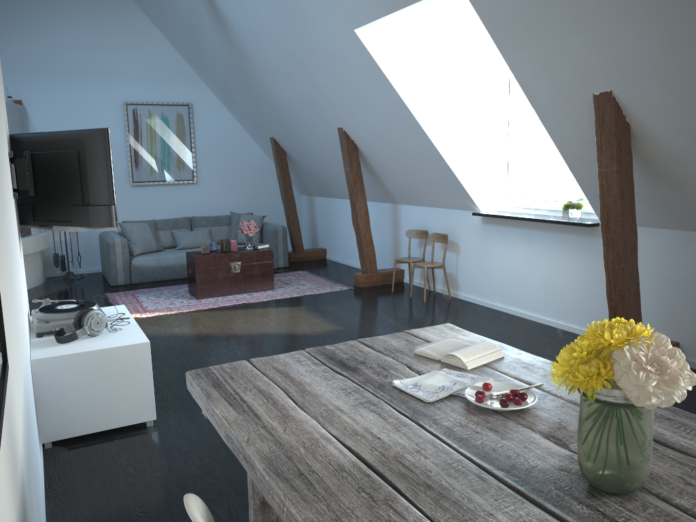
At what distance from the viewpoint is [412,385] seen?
187 centimetres

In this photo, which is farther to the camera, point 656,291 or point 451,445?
point 656,291

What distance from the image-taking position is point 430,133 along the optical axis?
5621mm

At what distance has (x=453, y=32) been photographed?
17.6 ft

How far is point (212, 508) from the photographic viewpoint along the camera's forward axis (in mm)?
2639

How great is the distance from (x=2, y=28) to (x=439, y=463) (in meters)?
8.66

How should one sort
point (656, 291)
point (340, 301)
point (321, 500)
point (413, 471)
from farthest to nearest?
point (340, 301) → point (656, 291) → point (413, 471) → point (321, 500)

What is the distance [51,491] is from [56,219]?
5.92 ft

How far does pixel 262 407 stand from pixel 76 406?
1989 millimetres

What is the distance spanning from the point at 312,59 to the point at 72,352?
3.93 metres

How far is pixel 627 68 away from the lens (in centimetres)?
345

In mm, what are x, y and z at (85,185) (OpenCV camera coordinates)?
(-1633, -467, 3746)

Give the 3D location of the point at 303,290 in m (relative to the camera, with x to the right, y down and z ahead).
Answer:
(-0.52, 0.35, 7.05)

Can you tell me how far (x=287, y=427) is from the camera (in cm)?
162

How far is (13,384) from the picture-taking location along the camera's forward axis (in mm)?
1639

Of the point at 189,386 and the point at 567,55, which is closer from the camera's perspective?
the point at 189,386

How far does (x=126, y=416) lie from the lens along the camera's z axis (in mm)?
3413

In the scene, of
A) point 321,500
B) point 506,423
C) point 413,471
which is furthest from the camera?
point 506,423

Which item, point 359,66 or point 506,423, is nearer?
point 506,423

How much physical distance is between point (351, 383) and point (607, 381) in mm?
908

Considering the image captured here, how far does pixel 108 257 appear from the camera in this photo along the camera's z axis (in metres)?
7.58

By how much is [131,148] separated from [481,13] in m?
6.21

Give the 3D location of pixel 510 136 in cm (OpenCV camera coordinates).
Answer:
(407, -314, 1515)
